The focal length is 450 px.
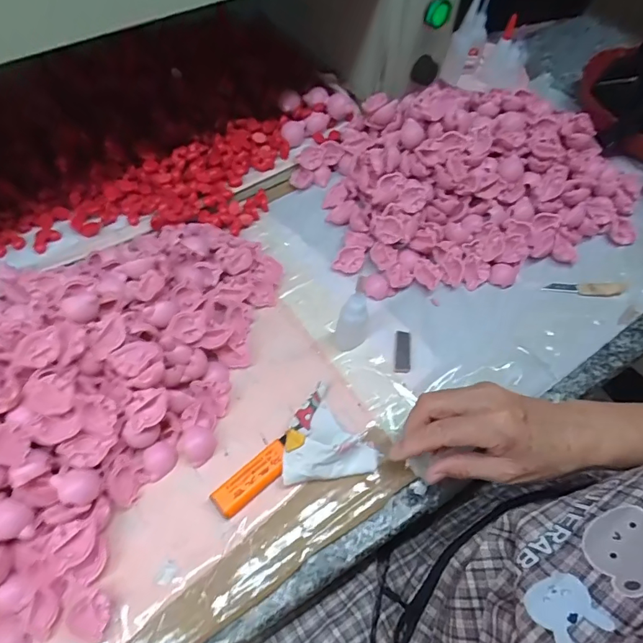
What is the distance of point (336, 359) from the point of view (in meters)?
0.431

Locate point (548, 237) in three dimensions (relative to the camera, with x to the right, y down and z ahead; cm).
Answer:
(25.7, -9.5, 51.0)

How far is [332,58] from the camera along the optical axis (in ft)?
2.035

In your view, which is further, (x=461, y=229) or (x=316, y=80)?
(x=316, y=80)

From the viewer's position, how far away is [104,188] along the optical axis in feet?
1.654

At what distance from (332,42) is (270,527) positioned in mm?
584

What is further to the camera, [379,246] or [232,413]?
[379,246]

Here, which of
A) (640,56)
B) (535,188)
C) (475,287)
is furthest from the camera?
(640,56)

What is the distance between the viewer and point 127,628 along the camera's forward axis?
1.032 feet

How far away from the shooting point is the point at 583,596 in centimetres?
23.3

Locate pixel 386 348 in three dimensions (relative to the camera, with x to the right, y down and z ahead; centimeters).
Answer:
(6.3, 2.6, 43.5)

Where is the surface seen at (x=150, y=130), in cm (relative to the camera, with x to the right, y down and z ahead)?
(-20.8, -23.3, 54.7)

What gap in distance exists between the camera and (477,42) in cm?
69.0

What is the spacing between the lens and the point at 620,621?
21.7 centimetres

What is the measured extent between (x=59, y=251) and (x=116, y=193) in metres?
0.087

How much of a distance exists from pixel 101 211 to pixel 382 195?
312mm

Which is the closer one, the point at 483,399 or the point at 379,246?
the point at 483,399

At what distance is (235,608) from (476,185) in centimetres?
48.7

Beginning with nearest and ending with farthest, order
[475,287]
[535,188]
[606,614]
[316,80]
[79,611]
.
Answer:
[606,614], [79,611], [475,287], [535,188], [316,80]

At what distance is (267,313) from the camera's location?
457 mm

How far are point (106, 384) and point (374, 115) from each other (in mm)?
427

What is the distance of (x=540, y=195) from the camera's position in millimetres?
527

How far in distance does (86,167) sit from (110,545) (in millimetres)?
405
